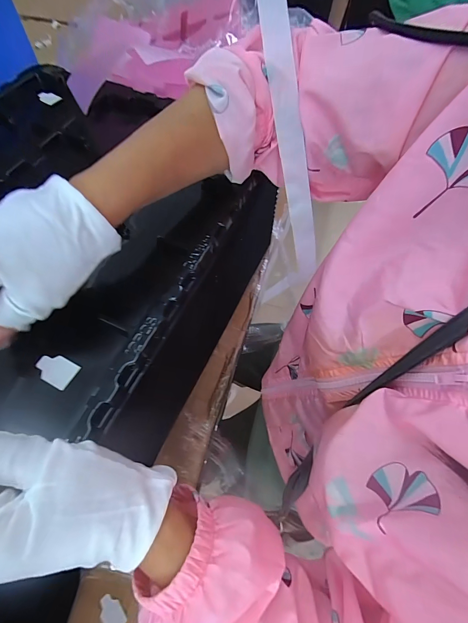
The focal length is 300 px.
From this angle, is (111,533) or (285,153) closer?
(111,533)

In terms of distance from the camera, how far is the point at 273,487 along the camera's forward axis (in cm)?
47.3

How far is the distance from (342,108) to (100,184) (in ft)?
0.536

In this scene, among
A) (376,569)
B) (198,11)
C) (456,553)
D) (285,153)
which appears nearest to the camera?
(456,553)

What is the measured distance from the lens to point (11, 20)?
442 millimetres

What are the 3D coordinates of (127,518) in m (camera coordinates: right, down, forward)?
(-0.055, 0.108, 0.156)

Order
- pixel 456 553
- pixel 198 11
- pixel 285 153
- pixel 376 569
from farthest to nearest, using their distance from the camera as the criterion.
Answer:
1. pixel 198 11
2. pixel 285 153
3. pixel 376 569
4. pixel 456 553

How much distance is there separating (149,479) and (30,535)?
59 millimetres

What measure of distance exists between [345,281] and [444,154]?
10.1cm

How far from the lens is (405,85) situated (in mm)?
179

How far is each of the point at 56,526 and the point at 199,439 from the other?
0.678 ft

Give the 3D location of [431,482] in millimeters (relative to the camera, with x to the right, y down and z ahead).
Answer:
(112, 97, 170)

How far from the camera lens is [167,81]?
1.081ft

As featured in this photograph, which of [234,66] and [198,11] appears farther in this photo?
[198,11]

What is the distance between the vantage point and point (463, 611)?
141mm

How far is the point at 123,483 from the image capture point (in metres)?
0.159

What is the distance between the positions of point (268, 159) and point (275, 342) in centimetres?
38.9

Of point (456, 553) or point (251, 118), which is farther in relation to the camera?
point (251, 118)

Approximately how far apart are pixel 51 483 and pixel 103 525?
0.033 m

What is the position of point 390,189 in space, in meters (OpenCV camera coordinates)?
(0.101, -0.079, 0.193)

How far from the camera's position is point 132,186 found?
191 millimetres

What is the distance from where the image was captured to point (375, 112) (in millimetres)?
189

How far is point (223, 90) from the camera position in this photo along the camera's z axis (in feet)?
0.659
